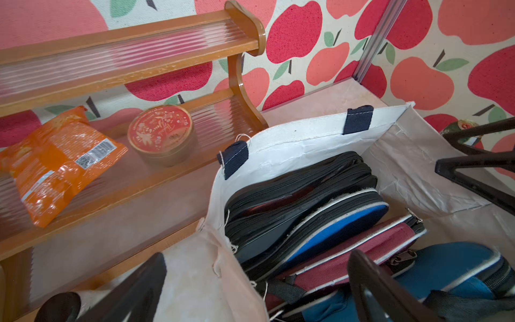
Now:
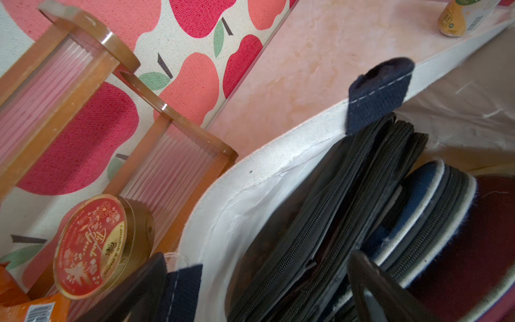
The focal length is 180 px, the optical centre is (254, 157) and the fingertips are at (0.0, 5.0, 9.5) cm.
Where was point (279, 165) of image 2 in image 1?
[309, 135]
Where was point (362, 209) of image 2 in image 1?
[328, 185]
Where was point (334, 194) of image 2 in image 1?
[317, 173]
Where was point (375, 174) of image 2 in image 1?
[341, 175]
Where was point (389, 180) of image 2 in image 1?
[347, 181]
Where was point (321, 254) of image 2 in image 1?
[296, 195]
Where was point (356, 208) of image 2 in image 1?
[325, 184]
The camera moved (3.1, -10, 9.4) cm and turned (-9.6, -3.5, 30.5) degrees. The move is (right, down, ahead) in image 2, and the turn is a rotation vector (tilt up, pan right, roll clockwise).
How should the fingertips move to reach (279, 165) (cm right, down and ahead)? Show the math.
Same point in image 1: (309, 135)
Lens distortion: small
Corrected for the turn = (309, 135) rotated by (9.6, 3.5, -30.5) degrees = (295, 74)
Parallax in y = 74 - 165 = -91 px
Pixels from centre = 74 - 157 = -83 px
Depth = (focal length · move down - pixels from centre · move ahead) / parallax = (180 · (-10) - (-83) · 9.4) / (-91) = (-1800 - (-780.2)) / (-91) = -1019.8 / (-91) = 11.2 cm
Right of the camera = (x - centre x) · depth / focal length = (279 - 254) · 11.2 / 180 = 1.6 cm
Down from the camera = (y - centre y) · depth / focal length = (165 - 157) · 11.2 / 180 = 0.5 cm
From the fingertips = (right, down, depth) - fingertips = (1.6, 0.5, 11.2) - (0.0, 5.0, 9.5) = (1.6, -4.5, 1.7) cm
Between the fingers? no
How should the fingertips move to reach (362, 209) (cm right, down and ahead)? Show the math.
Same point in image 1: (328, 185)
Lens distortion: small
Corrected for the turn = (328, 185) rotated by (9.6, 3.5, -30.5) degrees = (337, 111)
Parallax in y = 111 - 209 = -98 px
Pixels from centre = 111 - 157 = -46 px
Depth = (focal length · move down - pixels from centre · move ahead) / parallax = (180 · (-10) - (-46) · 9.4) / (-98) = (-1800 - (-432.4)) / (-98) = -1367.6 / (-98) = 14.0 cm
Right of the camera ≈ 8.4 cm
Down from the camera ≈ 3.7 cm
From the fingertips = (right, down, depth) - fingertips = (8.4, 3.7, 14.0) - (0.0, 5.0, 9.5) = (8.4, -1.3, 4.5) cm
Between the fingers? no
